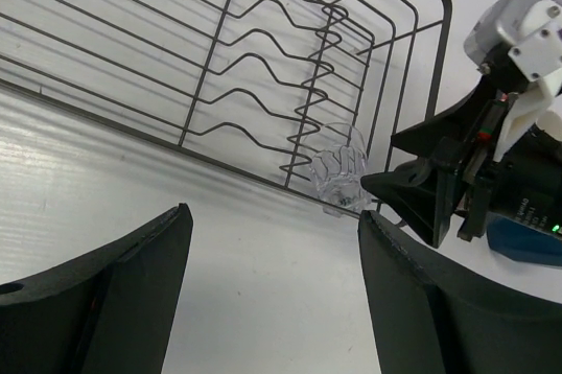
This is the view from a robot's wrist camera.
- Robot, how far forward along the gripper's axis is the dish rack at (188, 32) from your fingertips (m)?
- 0.264 metres
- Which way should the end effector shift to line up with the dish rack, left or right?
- left
